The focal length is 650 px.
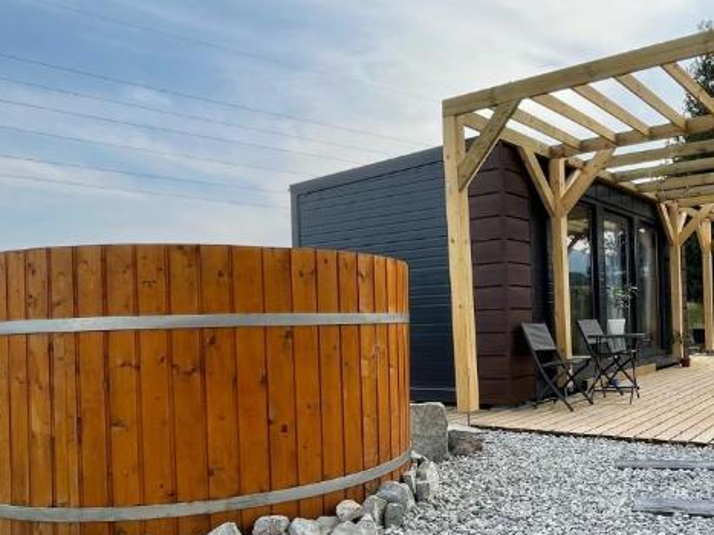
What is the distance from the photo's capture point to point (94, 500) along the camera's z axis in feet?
8.65

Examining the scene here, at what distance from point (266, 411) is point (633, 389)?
4555 mm

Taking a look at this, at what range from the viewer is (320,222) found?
7.84m

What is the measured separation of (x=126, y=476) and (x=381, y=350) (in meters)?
1.13

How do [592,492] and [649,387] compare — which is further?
[649,387]

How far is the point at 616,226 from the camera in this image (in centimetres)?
781

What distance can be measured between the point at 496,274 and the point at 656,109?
2.00 m

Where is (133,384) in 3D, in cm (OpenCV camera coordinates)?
(-77, 45, 266)

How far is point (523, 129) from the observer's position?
605 centimetres

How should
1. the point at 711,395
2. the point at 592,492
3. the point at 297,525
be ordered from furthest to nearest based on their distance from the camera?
the point at 711,395, the point at 592,492, the point at 297,525

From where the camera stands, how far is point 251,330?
273 cm

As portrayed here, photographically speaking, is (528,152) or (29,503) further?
(528,152)

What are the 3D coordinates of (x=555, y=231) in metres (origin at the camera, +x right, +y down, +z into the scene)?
(2.07, -0.36, 6.42)

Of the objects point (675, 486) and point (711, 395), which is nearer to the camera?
point (675, 486)

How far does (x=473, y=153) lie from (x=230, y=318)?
124 inches

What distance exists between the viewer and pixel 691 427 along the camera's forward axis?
427cm

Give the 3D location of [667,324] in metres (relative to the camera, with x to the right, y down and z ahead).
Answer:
(4.69, 0.86, 8.95)

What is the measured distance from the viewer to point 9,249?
2.92m

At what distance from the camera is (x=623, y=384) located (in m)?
7.11

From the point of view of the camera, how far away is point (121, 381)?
2.67m

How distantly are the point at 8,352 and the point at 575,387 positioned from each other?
4.72 m

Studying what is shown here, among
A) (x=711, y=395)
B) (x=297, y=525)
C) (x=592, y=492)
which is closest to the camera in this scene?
(x=297, y=525)

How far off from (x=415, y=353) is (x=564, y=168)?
8.31ft
